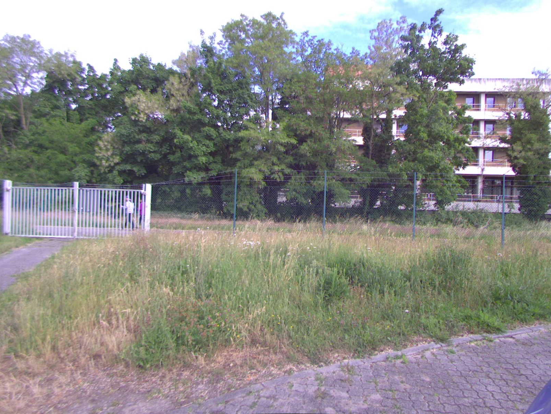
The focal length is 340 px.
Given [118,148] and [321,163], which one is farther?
[118,148]

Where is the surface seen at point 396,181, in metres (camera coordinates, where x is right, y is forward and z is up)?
(7.90, 21.86, 1.60)

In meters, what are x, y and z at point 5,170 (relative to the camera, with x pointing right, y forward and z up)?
(-18.38, 24.28, 2.40)

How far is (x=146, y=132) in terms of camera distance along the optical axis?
2403 centimetres

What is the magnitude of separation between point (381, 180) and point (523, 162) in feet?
33.2

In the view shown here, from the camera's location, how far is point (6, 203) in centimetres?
1284

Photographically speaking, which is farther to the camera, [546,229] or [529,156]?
[529,156]

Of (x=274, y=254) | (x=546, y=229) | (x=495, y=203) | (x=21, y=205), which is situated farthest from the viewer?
(x=495, y=203)

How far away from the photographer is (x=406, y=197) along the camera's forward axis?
82.4 feet

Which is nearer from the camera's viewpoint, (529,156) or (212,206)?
(529,156)

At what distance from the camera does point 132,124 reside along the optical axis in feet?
76.0

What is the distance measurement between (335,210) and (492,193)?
69.7 feet

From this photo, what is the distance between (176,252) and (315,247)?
271cm

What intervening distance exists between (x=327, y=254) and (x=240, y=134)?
14.1 m

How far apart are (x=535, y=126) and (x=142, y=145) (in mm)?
27305

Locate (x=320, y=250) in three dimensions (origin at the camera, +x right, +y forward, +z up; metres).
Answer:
(0.88, 6.70, -0.82)

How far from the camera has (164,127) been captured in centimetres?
2272

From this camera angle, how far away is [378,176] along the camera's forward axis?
22.3 meters

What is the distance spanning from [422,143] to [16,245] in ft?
68.2

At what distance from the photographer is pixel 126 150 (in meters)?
23.0

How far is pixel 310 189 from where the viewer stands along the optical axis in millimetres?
21435

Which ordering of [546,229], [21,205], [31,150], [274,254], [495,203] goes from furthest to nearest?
1. [495,203]
2. [31,150]
3. [546,229]
4. [21,205]
5. [274,254]

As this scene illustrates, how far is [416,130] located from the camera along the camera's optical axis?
18.6 meters
